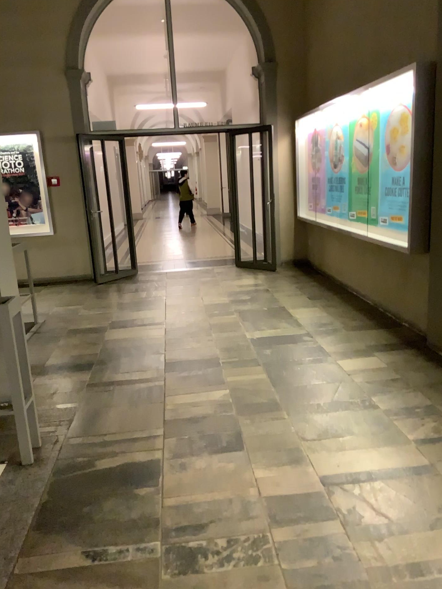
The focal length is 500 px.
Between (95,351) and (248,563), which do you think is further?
(95,351)

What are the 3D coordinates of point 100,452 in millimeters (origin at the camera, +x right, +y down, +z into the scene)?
(-664, 870, 2754)

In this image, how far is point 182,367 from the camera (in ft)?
12.8

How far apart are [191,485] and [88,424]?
3.09 ft

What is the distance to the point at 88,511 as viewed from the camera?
89.8 inches

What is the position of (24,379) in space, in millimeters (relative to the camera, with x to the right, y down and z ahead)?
(-1056, 459, 2692)

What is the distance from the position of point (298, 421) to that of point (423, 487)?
0.83 metres

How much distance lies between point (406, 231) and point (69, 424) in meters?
2.97

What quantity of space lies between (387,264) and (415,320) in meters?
0.70

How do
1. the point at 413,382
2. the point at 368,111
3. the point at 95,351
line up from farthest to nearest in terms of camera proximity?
the point at 368,111 > the point at 95,351 > the point at 413,382

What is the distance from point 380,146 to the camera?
4.78 meters

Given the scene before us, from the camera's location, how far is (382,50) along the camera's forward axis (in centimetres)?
454

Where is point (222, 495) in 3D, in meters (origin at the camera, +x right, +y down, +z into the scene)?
(0.01, 0.94, 2.34)

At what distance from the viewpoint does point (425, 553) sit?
1.92 metres

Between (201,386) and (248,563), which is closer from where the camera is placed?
(248,563)

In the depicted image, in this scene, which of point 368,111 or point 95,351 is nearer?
point 95,351

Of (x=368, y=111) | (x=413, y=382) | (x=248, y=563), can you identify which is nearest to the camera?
(x=248, y=563)

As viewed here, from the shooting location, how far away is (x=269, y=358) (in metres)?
3.99

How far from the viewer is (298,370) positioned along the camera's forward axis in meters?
3.72

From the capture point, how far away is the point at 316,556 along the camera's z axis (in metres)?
1.93

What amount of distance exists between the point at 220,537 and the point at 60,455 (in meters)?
1.12

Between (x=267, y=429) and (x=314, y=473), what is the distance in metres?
0.50

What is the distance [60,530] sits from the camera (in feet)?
7.11
